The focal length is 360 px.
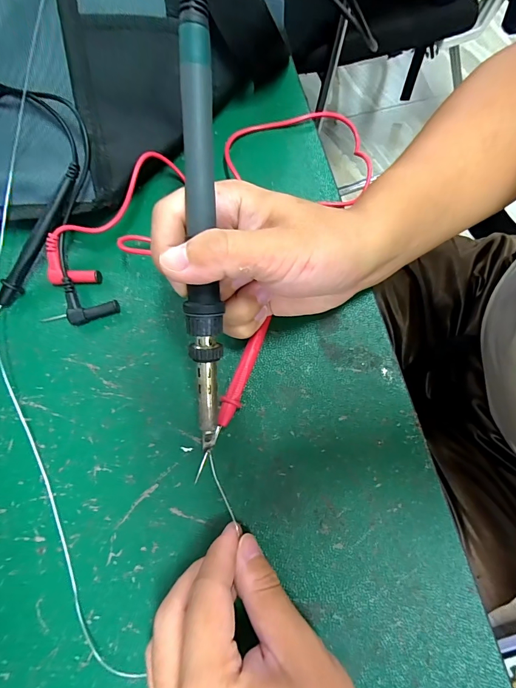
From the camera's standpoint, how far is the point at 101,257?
0.931 ft

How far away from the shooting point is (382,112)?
4.148ft

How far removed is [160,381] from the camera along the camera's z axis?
0.825ft

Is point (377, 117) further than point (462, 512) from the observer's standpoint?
Yes

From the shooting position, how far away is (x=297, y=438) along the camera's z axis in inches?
9.10

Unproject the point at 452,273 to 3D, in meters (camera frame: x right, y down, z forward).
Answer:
(0.232, -0.082, 0.410)

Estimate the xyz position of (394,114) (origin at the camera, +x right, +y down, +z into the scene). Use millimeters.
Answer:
(483, -788, 1260)

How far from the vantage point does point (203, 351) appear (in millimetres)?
199

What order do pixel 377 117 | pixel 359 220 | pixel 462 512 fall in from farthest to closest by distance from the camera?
pixel 377 117, pixel 462 512, pixel 359 220

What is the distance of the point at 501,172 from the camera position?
0.245 metres

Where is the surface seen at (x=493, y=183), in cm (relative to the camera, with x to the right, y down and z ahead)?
(16.8, -11.2, 24.8)

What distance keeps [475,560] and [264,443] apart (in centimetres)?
27.7

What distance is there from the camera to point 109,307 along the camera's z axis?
0.264 m

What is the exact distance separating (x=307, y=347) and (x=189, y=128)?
0.468ft

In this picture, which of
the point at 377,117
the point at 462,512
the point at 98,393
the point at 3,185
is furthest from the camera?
the point at 377,117

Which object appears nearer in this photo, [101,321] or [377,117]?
[101,321]

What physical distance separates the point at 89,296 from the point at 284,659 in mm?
253

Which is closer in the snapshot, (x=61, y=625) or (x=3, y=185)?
(x=61, y=625)

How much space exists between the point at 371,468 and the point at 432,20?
1.027 metres

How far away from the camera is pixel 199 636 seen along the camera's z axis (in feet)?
0.462

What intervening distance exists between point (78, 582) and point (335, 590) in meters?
0.157

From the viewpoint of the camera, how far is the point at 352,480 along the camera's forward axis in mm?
219

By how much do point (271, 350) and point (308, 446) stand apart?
0.232ft
